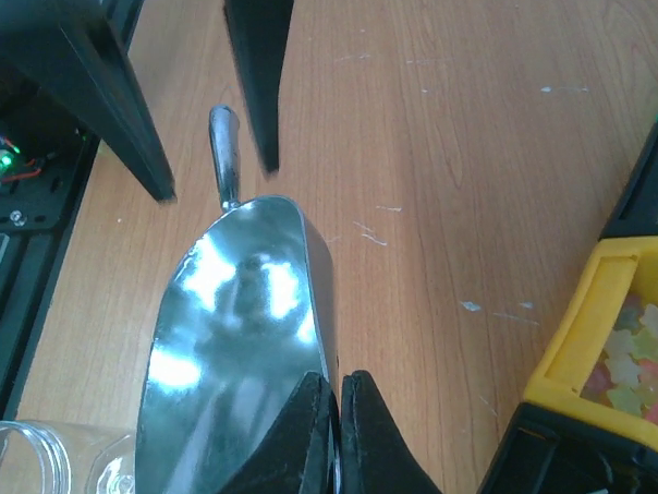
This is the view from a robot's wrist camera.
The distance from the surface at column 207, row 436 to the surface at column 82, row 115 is 99mm.
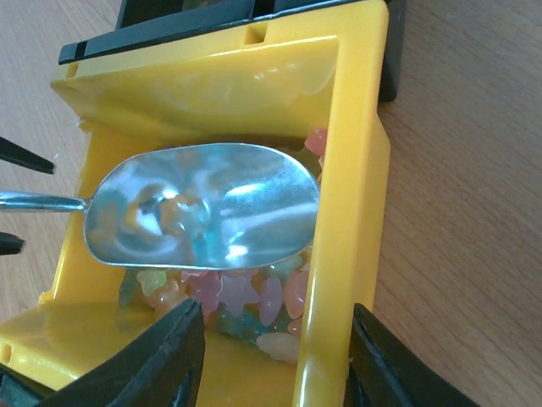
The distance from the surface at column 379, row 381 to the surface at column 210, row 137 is 138mm.
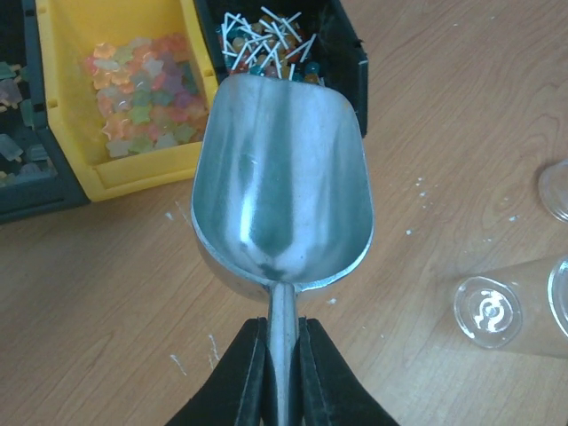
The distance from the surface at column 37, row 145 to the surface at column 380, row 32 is 370mm.
